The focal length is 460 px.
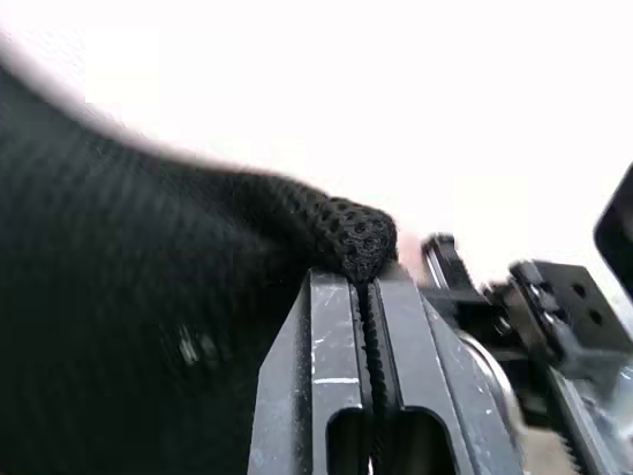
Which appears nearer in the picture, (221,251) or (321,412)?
(321,412)

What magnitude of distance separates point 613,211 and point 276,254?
9.8cm

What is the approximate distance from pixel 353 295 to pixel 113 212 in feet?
0.16

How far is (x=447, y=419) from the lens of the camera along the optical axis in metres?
0.05

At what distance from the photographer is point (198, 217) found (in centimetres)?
9.4

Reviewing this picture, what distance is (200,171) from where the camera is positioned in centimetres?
10.3

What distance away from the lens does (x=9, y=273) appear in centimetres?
8.4

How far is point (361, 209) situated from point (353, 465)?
0.152 ft

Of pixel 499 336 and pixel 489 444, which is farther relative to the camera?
pixel 499 336

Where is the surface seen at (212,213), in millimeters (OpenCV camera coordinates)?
(-22, -5, 95)

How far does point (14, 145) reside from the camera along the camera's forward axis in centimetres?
8.7

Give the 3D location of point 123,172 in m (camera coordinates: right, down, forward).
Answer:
(-0.040, -0.014, 0.093)

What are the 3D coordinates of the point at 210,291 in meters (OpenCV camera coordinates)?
(-0.021, 0.011, 0.090)

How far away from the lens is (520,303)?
0.416 feet

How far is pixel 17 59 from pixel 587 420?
0.645 feet

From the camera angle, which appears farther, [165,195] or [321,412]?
[165,195]

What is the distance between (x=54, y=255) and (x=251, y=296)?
0.127ft

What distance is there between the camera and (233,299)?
91mm

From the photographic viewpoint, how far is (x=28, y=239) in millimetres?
85

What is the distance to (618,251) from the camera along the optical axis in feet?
0.41

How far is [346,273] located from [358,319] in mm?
11
